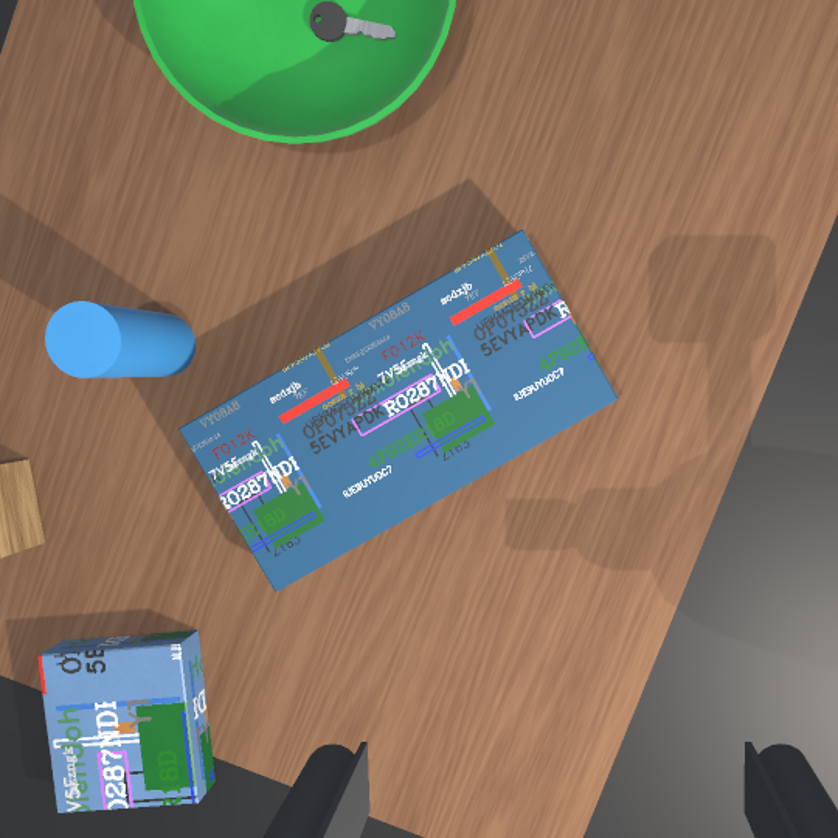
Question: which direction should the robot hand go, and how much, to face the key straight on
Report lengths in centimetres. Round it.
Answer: 11 left, 24 up

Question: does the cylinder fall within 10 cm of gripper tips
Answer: no

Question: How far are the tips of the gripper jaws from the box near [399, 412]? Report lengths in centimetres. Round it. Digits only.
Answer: 25

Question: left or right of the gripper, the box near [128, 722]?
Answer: left

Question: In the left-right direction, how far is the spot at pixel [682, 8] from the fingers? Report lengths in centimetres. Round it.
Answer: 7 right

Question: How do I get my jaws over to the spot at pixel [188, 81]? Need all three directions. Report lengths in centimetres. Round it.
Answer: 17 left, 21 up, 24 forward

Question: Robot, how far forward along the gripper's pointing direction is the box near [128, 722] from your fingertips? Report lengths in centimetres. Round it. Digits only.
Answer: 23

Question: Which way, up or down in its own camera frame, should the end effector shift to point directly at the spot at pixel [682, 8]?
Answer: up

